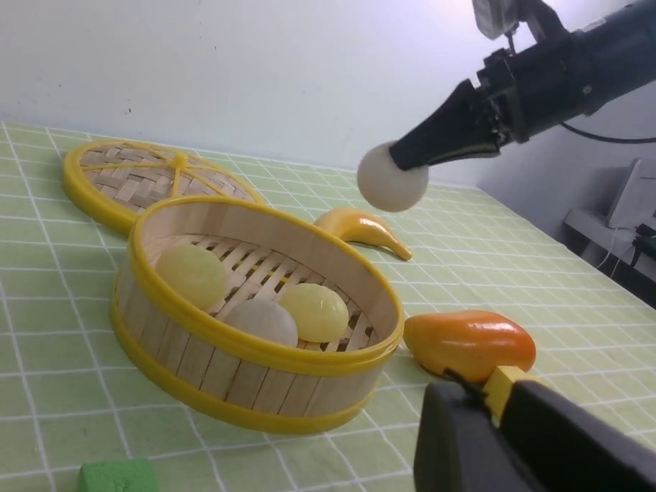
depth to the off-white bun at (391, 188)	0.507 metres
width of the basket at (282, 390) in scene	0.193 metres
